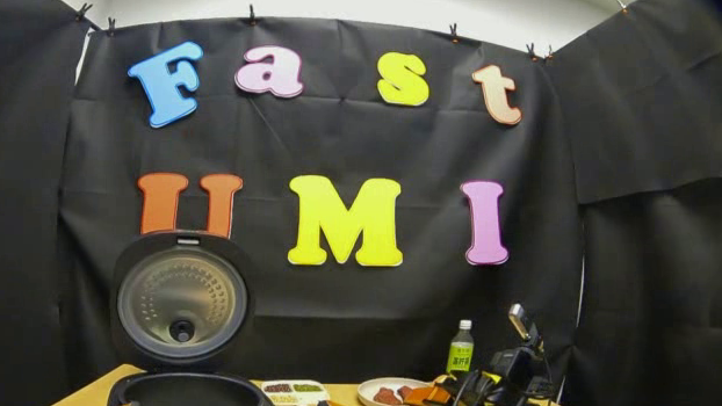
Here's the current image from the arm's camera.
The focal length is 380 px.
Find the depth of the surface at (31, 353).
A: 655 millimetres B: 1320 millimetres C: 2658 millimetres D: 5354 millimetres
A
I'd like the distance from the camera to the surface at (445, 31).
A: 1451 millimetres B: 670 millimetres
A
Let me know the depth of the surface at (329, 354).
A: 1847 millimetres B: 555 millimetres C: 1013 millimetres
C
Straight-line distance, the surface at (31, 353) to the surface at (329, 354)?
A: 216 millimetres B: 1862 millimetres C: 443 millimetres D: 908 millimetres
D
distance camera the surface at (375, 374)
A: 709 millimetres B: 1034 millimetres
B
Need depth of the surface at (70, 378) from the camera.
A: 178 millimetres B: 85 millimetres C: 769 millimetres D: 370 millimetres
C
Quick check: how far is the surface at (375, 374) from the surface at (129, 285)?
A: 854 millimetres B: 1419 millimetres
A
